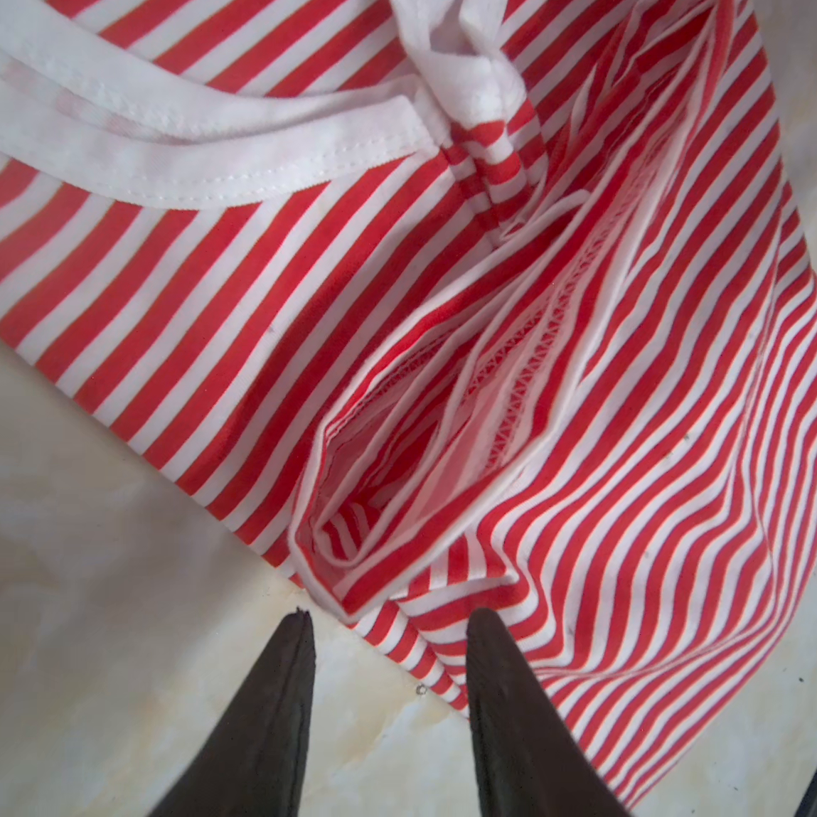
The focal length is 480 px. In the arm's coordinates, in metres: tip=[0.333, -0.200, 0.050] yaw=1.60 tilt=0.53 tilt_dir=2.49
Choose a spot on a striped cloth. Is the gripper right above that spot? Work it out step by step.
Striped cloth: pixel (380, 232)
Where the gripper would land: (333, 568)
Offset right in the image ≈ 0.011 m
Offset up in the image ≈ 0.084 m
Image right, in the arm's axes = (cos(yaw), sin(yaw)) = (cos(1.60), sin(1.60)) = (-0.029, 1.000)
Image up, in the arm's axes = (-sin(yaw), cos(yaw)) = (-1.000, -0.029)
Move = offset right × image right + offset up × image up = 0.011 × (-0.029, 1.000) + 0.084 × (-1.000, -0.029) = (-0.084, 0.009) m
New position = tip + move = (0.333, -0.200) + (-0.084, 0.009) = (0.249, -0.191) m
Distance to move = √((-0.084)² + 0.009²) = 0.084 m
Lined up (within 0.02 m)? 0.084 ≥ 0.02, so no
